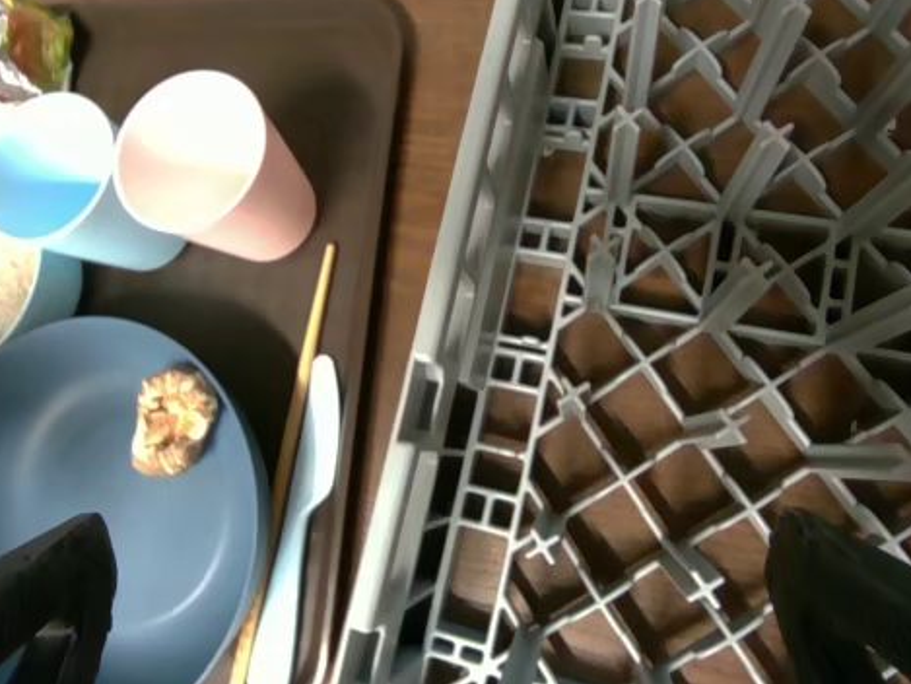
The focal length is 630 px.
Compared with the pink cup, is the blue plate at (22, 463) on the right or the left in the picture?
left

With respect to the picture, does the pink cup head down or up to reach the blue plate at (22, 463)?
down

